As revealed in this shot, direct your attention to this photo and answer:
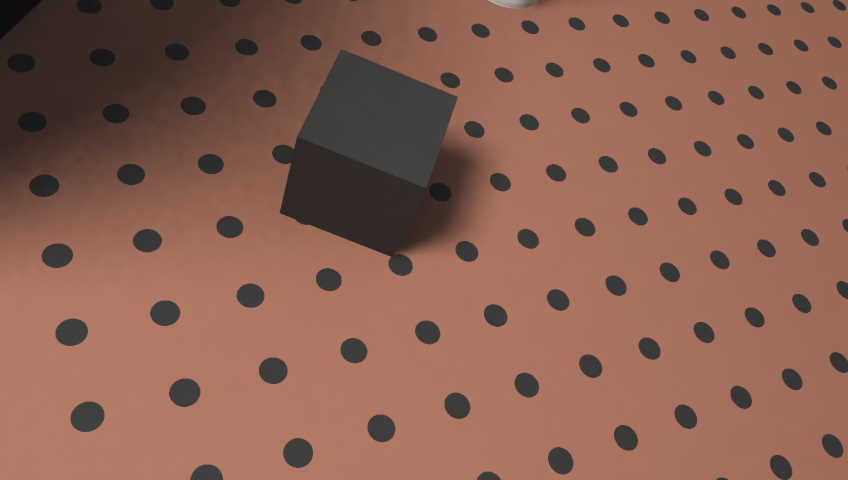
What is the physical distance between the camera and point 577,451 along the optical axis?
11.90 inches

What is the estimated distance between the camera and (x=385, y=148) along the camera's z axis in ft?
0.950

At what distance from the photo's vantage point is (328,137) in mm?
285

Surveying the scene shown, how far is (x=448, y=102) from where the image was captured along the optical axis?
0.311 metres

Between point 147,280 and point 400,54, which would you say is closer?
point 147,280

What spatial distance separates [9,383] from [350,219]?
0.133m

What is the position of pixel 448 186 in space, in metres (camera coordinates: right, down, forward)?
(0.011, -0.024, 0.354)

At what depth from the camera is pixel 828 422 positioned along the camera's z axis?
344 millimetres

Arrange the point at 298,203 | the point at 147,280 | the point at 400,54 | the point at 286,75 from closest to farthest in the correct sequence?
1. the point at 147,280
2. the point at 298,203
3. the point at 286,75
4. the point at 400,54

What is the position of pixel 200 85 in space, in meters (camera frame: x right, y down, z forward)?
(-0.099, -0.068, 0.345)

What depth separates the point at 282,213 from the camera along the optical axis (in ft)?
1.054

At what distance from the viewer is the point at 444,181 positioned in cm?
35.5

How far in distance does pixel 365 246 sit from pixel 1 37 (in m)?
0.176

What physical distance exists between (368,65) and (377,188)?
0.053 m

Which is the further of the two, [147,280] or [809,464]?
[809,464]

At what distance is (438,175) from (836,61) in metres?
0.305

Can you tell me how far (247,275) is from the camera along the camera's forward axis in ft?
0.993

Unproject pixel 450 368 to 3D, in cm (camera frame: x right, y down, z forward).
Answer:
(1.0, 5.0, 30.6)

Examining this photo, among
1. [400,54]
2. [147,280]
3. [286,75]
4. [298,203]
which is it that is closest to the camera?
[147,280]

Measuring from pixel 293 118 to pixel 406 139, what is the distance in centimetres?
7.8

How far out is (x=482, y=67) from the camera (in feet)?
1.320

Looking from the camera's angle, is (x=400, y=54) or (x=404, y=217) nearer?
(x=404, y=217)

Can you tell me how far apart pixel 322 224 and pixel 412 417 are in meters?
0.087
